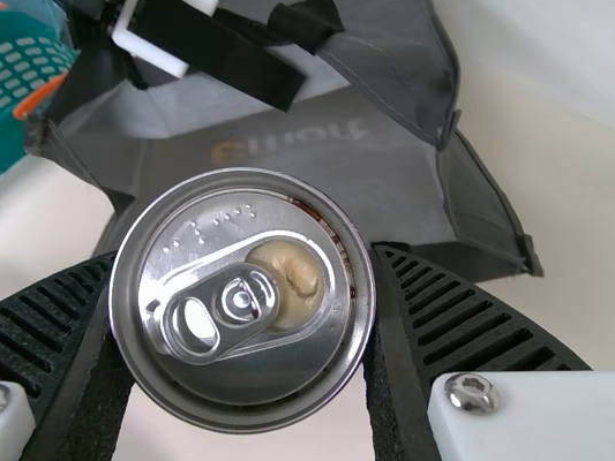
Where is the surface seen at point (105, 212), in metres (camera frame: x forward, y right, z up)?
(0.505, -0.231, 0.020)

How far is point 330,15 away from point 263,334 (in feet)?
0.60

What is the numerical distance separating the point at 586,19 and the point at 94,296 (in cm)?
46.6

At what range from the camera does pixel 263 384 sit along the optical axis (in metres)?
0.09

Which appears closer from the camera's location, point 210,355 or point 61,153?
point 210,355

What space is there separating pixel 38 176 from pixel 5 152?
54 mm

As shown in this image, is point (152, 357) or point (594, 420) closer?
point (594, 420)

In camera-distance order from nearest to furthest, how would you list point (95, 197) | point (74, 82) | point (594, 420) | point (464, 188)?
point (594, 420) < point (74, 82) < point (464, 188) < point (95, 197)

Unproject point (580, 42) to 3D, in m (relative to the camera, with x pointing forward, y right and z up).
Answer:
(0.419, 0.247, 0.171)

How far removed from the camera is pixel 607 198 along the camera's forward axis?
1.397ft

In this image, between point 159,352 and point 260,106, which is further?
point 260,106

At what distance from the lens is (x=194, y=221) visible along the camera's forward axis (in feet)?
0.32

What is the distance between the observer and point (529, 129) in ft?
1.55

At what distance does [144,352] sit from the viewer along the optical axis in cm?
9.1

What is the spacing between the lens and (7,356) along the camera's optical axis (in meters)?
0.07

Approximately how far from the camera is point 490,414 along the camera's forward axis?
0.06 m

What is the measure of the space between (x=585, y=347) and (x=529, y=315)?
4.6cm

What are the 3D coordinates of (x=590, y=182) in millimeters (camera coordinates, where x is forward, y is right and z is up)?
(436, 265, 45)

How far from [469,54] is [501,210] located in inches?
11.22

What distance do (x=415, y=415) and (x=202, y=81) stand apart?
0.22 m

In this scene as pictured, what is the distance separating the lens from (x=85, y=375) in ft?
0.25

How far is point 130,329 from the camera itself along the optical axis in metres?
0.09

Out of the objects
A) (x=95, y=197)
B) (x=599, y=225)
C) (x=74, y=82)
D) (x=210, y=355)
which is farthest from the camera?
(x=95, y=197)
